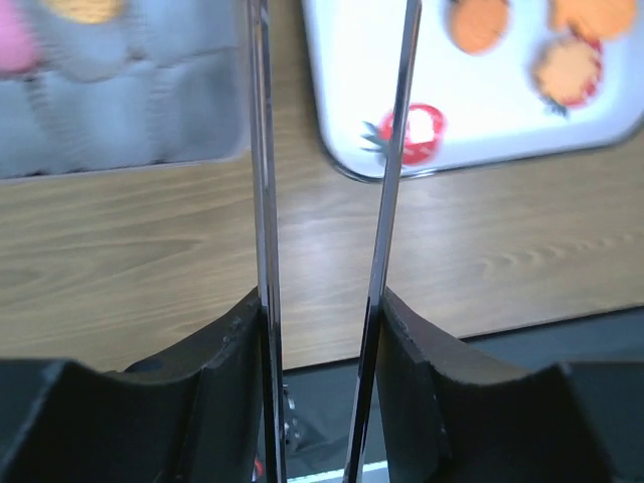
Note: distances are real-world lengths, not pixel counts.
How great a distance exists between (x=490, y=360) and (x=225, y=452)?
5.8cm

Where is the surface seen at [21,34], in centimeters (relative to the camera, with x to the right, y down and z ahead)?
(-17.4, -12.0, 22.4)

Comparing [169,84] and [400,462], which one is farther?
[169,84]

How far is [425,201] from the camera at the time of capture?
1.046 feet

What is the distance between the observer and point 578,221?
13.45 inches

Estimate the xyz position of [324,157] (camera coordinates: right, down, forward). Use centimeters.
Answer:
(-0.1, -6.6, 29.8)

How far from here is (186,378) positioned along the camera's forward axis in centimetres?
6.1

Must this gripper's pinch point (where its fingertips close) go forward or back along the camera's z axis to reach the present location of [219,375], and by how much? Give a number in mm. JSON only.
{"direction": "back", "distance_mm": 72}

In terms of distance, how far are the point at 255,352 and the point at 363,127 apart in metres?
0.22

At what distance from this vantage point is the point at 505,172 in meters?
0.32

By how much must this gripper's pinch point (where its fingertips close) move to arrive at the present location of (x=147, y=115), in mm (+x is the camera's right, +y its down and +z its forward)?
(-111, -100, 98)

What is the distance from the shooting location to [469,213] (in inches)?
12.86

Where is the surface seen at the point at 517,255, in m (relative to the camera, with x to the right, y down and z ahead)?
(0.169, 0.009, 0.344)

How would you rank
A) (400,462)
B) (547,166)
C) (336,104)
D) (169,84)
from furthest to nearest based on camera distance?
1. (547,166)
2. (336,104)
3. (169,84)
4. (400,462)

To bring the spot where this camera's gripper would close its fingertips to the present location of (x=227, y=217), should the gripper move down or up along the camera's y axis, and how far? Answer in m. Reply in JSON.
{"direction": "up", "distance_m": 0.038}

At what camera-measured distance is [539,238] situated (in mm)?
342

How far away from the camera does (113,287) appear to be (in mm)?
309

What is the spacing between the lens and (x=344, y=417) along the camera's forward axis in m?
0.37

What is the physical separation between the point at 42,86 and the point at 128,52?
2.20 inches

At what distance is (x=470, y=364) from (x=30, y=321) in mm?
355

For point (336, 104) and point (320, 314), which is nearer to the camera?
point (336, 104)

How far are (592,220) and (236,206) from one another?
0.31 m

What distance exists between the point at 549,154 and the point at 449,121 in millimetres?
83

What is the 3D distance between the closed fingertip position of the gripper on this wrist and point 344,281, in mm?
184

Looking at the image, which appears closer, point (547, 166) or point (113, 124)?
point (113, 124)

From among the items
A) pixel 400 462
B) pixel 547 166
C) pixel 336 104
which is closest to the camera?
pixel 400 462

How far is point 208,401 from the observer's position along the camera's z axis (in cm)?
7.1
